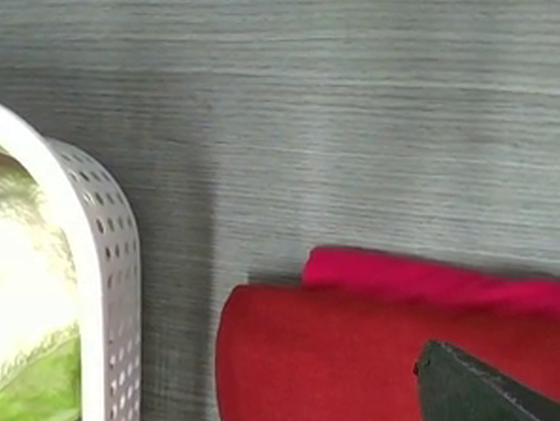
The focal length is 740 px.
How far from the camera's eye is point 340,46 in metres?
0.32

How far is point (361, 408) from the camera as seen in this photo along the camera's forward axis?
29.7 cm

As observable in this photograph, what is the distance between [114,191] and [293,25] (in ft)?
0.34

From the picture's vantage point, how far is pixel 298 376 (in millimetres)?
304

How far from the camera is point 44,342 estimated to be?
268 mm

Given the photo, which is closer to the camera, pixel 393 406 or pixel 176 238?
pixel 393 406

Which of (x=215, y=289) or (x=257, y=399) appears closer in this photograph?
(x=257, y=399)

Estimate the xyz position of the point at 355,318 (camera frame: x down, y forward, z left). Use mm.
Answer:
(43, 297, -30)

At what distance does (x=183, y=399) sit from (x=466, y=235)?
155 millimetres

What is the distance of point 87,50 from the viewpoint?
1.128 feet

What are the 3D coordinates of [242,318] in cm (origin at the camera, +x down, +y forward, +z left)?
(4.6, 31.1, 1.6)

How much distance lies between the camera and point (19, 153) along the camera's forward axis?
10.28 inches

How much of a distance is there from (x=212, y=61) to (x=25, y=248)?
0.386ft

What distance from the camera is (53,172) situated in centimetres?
25.9

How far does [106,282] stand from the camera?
27.2 cm

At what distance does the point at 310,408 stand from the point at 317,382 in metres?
0.01

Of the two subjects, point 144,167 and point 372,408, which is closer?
point 372,408

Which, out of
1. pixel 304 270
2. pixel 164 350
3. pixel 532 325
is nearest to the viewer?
pixel 532 325

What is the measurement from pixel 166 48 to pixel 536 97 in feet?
0.51

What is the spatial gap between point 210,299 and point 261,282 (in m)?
0.03

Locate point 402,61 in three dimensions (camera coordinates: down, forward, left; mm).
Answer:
(-60, 309, -49)

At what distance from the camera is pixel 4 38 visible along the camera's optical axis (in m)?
0.35

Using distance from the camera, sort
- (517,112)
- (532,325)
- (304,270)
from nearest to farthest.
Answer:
(532,325), (517,112), (304,270)
